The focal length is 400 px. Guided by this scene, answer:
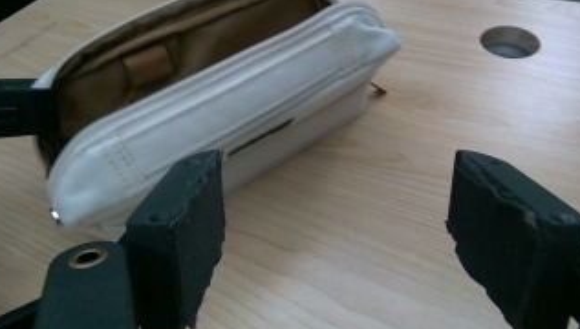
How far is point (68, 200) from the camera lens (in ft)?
0.610

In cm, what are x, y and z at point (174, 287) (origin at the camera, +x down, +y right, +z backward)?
(2.1, -2.0, -7.0)

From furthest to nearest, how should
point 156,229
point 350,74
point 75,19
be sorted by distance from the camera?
1. point 75,19
2. point 350,74
3. point 156,229

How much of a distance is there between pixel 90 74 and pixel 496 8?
1.193ft

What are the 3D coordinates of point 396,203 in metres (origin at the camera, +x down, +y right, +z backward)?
(0.025, 0.069, -0.256)

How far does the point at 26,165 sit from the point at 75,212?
0.177 meters

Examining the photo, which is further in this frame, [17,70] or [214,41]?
[17,70]

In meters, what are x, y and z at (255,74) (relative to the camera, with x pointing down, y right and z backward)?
(-0.047, -0.018, -0.205)

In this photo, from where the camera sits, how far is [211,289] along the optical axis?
23.6 centimetres

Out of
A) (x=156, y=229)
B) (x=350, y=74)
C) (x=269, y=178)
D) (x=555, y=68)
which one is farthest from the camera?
(x=555, y=68)

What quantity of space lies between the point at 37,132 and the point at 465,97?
0.945ft

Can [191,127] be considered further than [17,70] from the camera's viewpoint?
No

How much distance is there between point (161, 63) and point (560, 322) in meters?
0.230

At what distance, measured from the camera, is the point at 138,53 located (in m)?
0.234

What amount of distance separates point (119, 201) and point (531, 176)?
248mm

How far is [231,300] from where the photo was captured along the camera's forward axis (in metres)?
0.231

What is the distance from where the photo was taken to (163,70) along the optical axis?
0.243m

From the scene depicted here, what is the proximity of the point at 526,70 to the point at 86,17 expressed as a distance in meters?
0.466

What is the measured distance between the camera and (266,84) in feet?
0.679

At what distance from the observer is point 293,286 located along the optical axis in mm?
231

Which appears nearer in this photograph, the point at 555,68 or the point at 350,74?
the point at 350,74

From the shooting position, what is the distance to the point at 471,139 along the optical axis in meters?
0.280

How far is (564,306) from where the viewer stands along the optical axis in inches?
2.69
